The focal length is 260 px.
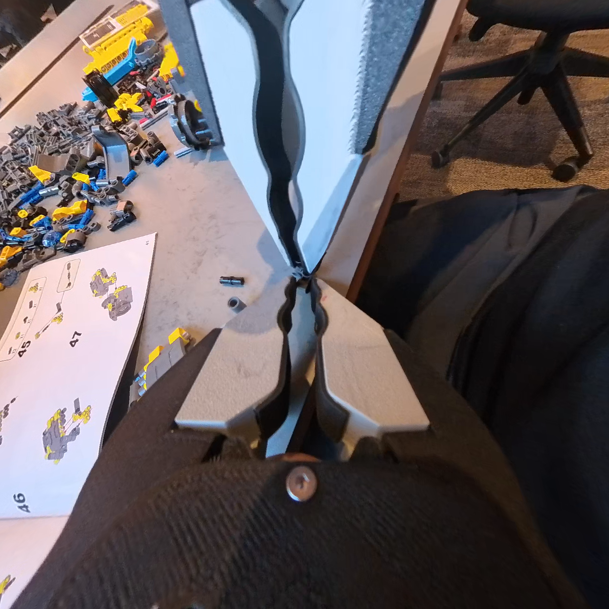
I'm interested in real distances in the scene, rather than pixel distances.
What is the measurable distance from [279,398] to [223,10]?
12.1 centimetres

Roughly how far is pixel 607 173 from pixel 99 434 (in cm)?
135.2

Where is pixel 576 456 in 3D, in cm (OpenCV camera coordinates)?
(10.3, 5.8, 9.7)

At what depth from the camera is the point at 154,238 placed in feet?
0.666

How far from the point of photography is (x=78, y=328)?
0.183 metres

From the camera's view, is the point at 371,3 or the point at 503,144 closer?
the point at 371,3

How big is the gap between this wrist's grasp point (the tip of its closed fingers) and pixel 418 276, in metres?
0.159

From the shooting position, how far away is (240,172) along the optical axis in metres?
0.115

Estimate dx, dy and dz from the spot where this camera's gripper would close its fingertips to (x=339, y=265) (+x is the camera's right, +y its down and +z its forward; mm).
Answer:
(22, -9, 5)

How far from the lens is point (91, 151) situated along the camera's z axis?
0.805 feet

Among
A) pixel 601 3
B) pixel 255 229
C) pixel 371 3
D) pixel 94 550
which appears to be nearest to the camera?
pixel 94 550

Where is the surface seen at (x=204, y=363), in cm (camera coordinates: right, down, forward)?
(-3.2, 1.9, 8.1)

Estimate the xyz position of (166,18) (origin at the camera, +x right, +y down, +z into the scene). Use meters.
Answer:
(-0.049, -0.101, 0.090)

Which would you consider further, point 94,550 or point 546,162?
point 546,162

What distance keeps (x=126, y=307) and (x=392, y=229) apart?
0.262m

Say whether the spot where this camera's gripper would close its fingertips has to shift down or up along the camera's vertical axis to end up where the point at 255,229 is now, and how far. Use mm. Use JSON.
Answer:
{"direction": "up", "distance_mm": 39}

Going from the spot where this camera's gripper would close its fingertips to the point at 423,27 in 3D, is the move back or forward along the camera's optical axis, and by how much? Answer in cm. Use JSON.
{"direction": "back", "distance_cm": 8.6}

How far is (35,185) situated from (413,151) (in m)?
1.154

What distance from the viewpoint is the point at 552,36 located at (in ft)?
2.315

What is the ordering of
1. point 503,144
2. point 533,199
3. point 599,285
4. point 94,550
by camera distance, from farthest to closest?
point 503,144, point 533,199, point 599,285, point 94,550

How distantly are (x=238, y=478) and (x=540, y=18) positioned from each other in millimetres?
1049

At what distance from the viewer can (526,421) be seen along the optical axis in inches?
4.63

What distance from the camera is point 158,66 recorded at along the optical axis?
1.025 feet

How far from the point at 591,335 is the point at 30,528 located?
0.927 ft

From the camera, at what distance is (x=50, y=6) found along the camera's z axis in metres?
1.592

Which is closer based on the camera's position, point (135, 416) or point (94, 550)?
point (94, 550)

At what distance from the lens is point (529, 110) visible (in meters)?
0.957
